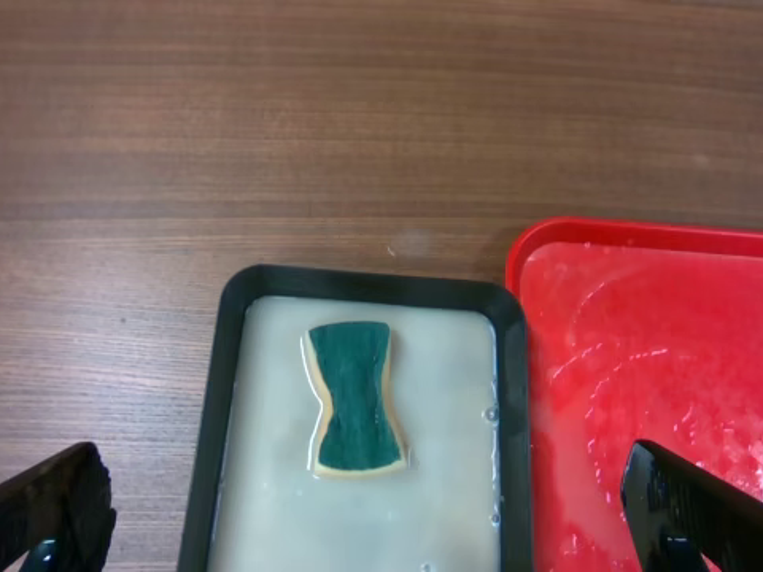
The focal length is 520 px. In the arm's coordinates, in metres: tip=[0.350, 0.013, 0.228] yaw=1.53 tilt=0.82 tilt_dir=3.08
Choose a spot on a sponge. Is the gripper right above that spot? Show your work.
Sponge: pixel (356, 450)
Where the gripper would land: (354, 479)
Gap right in the image ~ 0.001 m
Gap up in the image ~ 0.016 m
Image right, in the arm's axes = (cos(yaw), sin(yaw)) = (cos(1.53), sin(1.53)) = (0.041, 0.999)
Image up, in the arm's axes = (-sin(yaw), cos(yaw)) = (-0.999, 0.041)
Move = gap right * image right + gap up * image up = 0.001 * (0.041, 0.999) + 0.016 * (-0.999, 0.041) = (-0.016, 0.002) m
New position = tip + move = (0.350, 0.013) + (-0.016, 0.002) = (0.334, 0.015) m
Distance to move = sqrt((-0.016)**2 + 0.002**2) = 0.016 m
Lined up (within 0.02 m)? 0.016 < 0.02, so yes
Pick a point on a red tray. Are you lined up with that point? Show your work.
Red tray: pixel (703, 324)
Where the gripper would land: (354, 479)
Gap right in the image ~ 0.243 m
Gap up in the image ~ 0.102 m
Image right, in the arm's axes = (cos(yaw), sin(yaw)) = (cos(1.53), sin(1.53)) = (0.041, 0.999)
Image up, in the arm's axes = (-sin(yaw), cos(yaw)) = (-0.999, 0.041)
Move = gap right * image right + gap up * image up = 0.243 * (0.041, 0.999) + 0.102 * (-0.999, 0.041) = (-0.092, 0.247) m
New position = tip + move = (0.350, 0.013) + (-0.092, 0.247) = (0.258, 0.260) m
Distance to move = sqrt((-0.092)**2 + 0.247**2) = 0.264 m
Lined up (within 0.02 m)? 0.264 >= 0.02, so no
